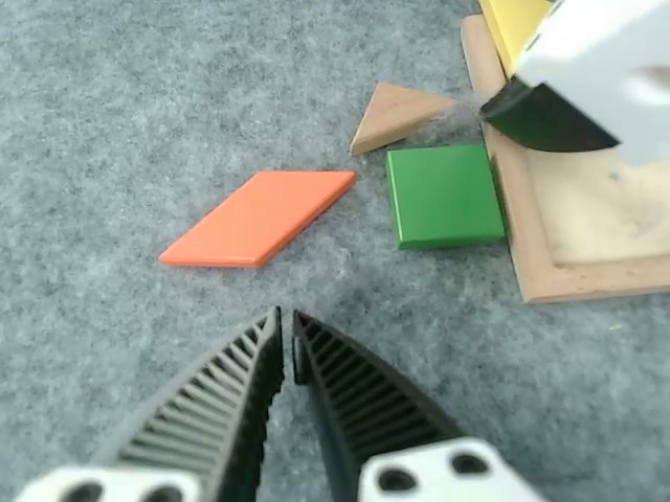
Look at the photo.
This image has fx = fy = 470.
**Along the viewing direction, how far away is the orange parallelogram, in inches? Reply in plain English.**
The camera's distance to the orange parallelogram comes out to 6.2 inches.

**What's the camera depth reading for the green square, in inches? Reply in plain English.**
The green square lies at roughly 6.1 inches from the camera.

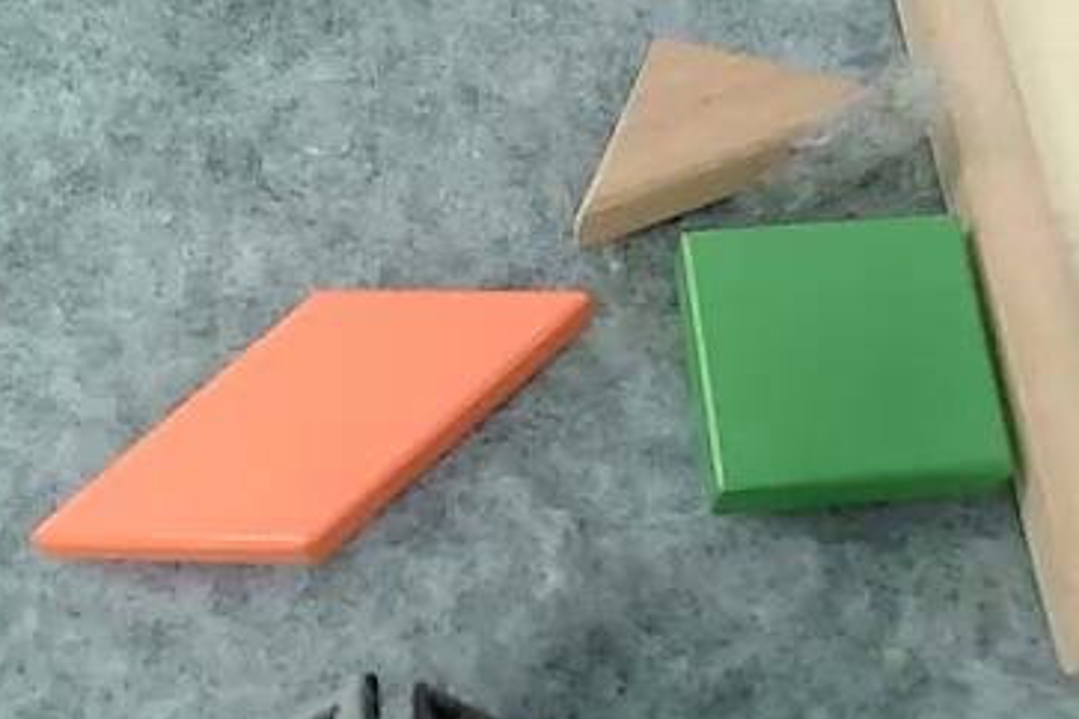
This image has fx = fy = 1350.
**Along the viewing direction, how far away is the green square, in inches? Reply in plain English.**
The camera's distance to the green square comes out to 6.1 inches.

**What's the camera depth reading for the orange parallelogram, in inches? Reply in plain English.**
The orange parallelogram lies at roughly 6.2 inches from the camera.

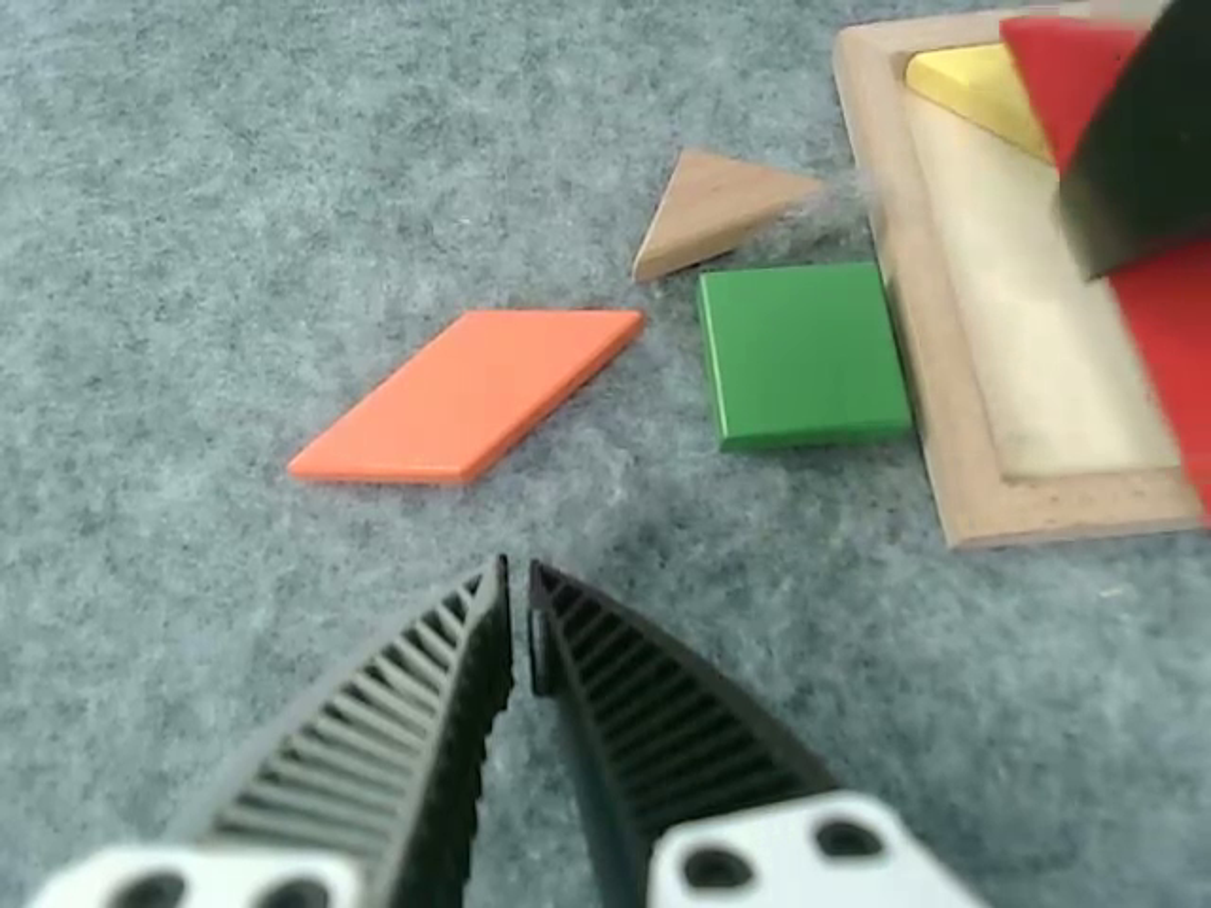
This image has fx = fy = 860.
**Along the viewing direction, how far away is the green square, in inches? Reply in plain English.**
The camera's distance to the green square comes out to 6.1 inches.

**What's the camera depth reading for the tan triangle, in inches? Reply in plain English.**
The tan triangle lies at roughly 6.8 inches from the camera.

